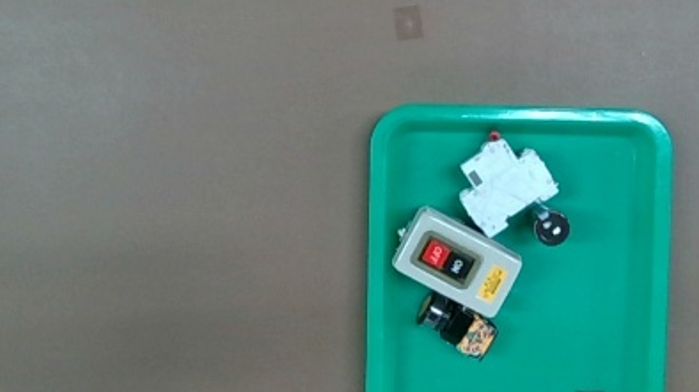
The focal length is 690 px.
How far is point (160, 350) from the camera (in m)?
0.623
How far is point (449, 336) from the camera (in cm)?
60.0
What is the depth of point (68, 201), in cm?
61.6
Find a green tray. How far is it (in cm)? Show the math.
Location: (582, 318)
Edges: (368, 290), (666, 297)
Span in the image = sqrt((666 - 368)^2 + (297 - 290)^2) = 298 px
Actual span ≈ 26.2 cm
Distance = focal length * actual span / span in the image = 690 * 26.2 / 298 = 60.7 cm
